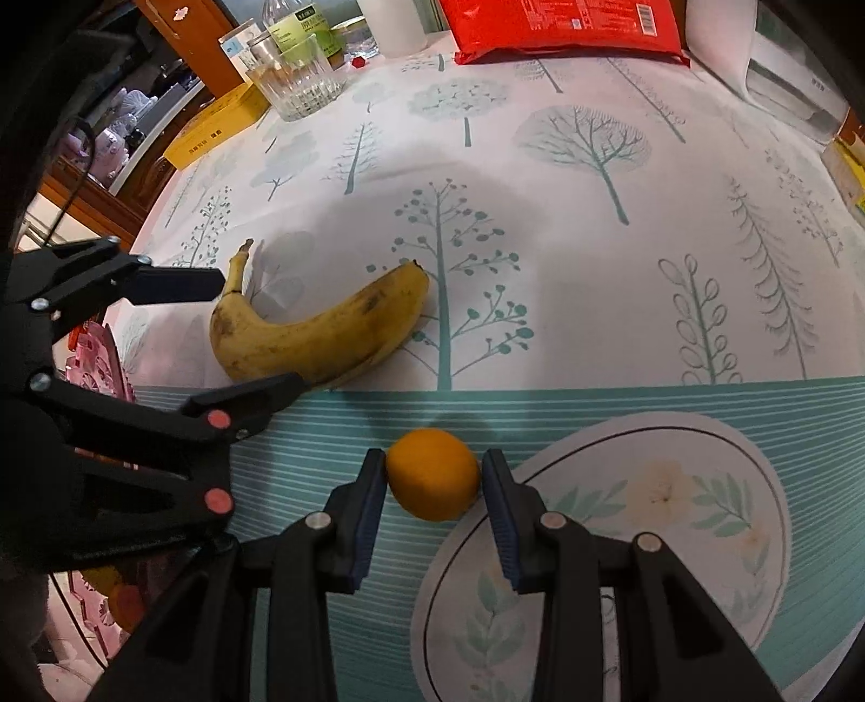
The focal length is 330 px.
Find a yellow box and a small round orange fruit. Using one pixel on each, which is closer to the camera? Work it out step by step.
Yellow box: at (220, 130), depth ≈ 29.0 cm
Small round orange fruit: at (433, 476), depth ≈ 10.6 cm
Compare the depths: 10.6 < 29.0
Answer: small round orange fruit
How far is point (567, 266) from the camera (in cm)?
14.4
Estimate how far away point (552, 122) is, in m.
0.17
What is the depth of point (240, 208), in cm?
22.7
